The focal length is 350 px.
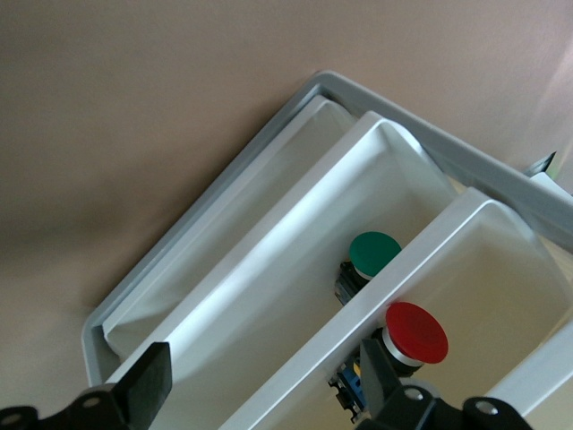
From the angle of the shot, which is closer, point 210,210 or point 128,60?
point 128,60

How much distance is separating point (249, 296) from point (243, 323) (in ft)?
0.094

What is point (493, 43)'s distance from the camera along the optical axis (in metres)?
0.356

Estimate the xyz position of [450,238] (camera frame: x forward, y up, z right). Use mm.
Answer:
(174, -10, 81)

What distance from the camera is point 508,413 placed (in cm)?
9.4

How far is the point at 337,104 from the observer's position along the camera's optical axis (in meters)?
0.250

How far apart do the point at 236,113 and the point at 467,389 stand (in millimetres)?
247

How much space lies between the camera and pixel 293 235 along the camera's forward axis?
0.219m

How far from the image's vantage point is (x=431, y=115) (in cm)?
37.4

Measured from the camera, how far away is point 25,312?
0.834 feet

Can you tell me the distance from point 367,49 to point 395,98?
6.9 centimetres

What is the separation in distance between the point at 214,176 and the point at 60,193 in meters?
0.103

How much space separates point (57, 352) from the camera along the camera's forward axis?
29.6 centimetres

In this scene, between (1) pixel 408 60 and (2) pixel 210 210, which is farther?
(1) pixel 408 60

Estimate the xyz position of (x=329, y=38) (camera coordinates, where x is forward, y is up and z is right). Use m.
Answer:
(0.250, 0.131, 0.029)

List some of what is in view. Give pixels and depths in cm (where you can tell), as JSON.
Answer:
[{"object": "drawer fronts", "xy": [264, 381]}, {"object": "green-capped button", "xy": [374, 253], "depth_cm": 24.3}, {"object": "red-capped button", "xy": [416, 332], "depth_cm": 19.6}]

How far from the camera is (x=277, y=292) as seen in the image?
252 mm

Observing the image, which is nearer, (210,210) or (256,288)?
(256,288)
